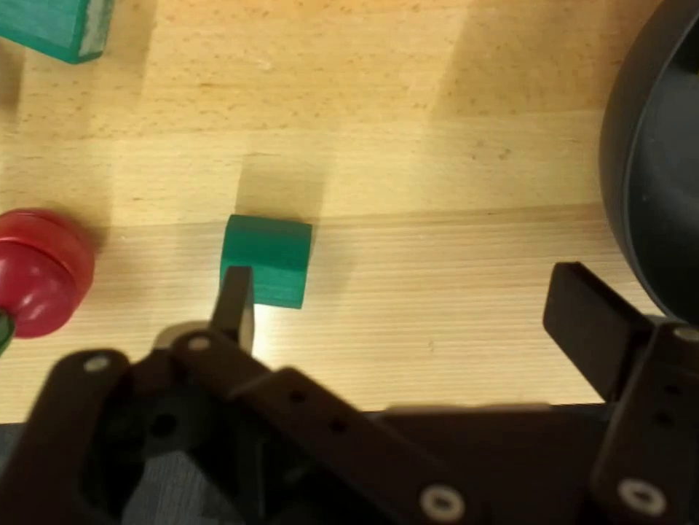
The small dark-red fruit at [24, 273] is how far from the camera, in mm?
about 207 mm
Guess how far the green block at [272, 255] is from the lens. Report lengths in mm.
about 223 mm
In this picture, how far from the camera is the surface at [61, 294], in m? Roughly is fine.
about 0.22 m
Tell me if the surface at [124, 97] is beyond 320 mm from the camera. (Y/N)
N
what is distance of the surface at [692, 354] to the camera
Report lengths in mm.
about 113 mm
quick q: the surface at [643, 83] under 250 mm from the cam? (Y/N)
Y
